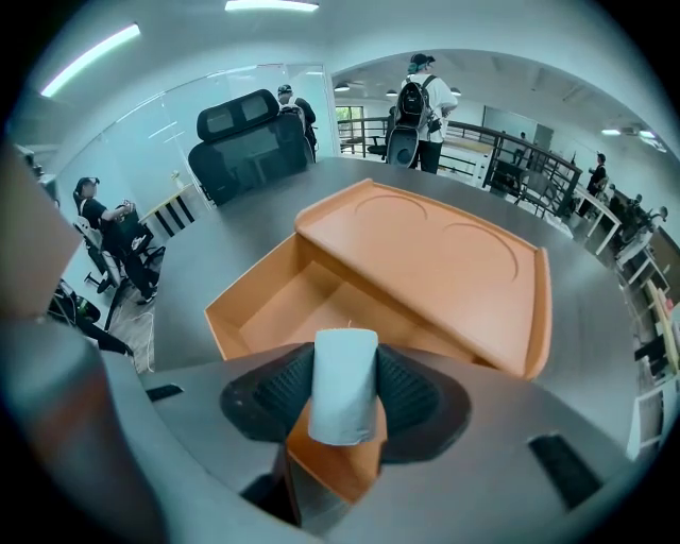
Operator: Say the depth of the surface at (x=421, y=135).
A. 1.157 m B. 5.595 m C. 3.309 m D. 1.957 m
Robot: A. 1.157 m
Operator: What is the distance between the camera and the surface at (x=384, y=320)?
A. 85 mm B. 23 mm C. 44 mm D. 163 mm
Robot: D. 163 mm
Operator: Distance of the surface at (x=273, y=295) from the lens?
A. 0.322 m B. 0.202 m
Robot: B. 0.202 m
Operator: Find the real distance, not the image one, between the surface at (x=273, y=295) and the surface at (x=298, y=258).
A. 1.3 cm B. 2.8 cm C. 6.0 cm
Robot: C. 6.0 cm
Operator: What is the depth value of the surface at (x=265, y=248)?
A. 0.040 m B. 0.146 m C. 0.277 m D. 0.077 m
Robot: C. 0.277 m
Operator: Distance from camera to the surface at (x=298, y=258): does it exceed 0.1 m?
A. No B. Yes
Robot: B. Yes
